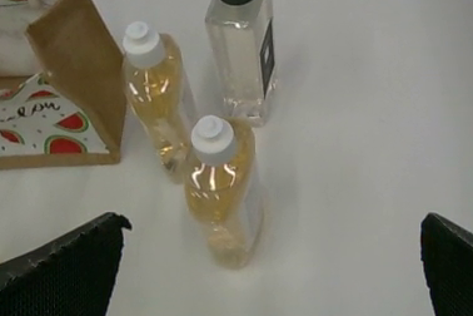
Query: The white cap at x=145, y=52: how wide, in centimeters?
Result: 2.9 cm
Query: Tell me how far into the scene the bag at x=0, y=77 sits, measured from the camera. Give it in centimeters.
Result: 60.1 cm
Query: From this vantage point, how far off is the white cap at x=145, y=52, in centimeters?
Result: 38.9 cm
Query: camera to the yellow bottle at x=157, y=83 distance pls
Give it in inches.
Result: 16.0 in
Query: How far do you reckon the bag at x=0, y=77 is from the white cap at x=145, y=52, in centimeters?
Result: 32.0 cm
